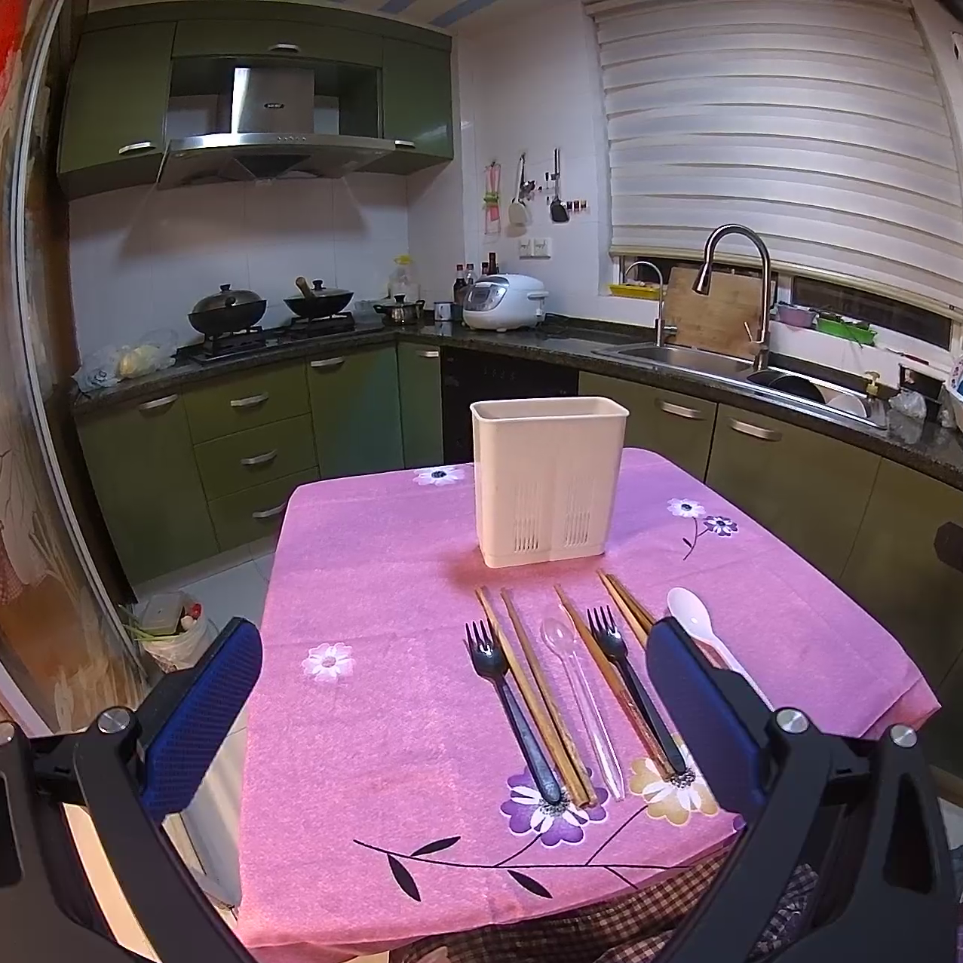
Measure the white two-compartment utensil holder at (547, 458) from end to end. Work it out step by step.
Physical span ≈ 16.4 cm
Edges: (549, 398), (556, 560)
Apparent span = sqrt((556 - 549)^2 + (560 - 398)^2) = 162 px
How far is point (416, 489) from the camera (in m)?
0.635
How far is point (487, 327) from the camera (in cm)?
160.3
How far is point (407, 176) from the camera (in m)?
2.077
